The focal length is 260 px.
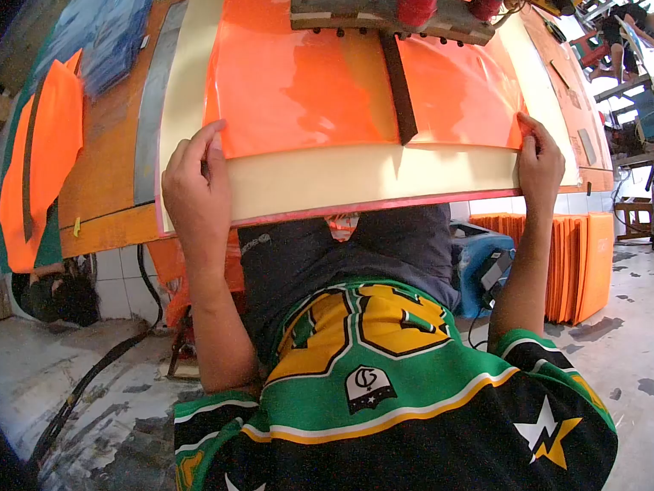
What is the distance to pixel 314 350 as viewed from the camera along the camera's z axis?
31.2 centimetres

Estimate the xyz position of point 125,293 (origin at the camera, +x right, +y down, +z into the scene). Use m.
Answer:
(-1.173, 0.282, 1.163)

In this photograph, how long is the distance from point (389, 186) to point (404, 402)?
23.6 centimetres

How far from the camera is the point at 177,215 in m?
0.250

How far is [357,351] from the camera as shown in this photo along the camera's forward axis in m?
0.285

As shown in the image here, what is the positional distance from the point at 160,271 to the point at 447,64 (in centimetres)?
129.4

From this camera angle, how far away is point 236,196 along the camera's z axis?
300mm

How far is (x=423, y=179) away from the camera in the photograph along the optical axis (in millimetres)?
300

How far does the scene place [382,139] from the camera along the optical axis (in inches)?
11.56

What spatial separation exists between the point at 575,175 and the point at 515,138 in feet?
0.613

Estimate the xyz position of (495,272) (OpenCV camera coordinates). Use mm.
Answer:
(464, 81, 619)

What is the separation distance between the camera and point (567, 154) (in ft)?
1.039

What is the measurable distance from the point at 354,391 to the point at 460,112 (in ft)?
1.235

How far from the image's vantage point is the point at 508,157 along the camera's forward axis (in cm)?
30.9

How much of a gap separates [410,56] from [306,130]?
0.645 ft

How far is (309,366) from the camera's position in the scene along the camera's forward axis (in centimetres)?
28.6

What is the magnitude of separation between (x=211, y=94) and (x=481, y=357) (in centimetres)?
44.5

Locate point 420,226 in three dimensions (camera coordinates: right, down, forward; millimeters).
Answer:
(163, -33, 442)

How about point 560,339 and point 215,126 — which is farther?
point 560,339
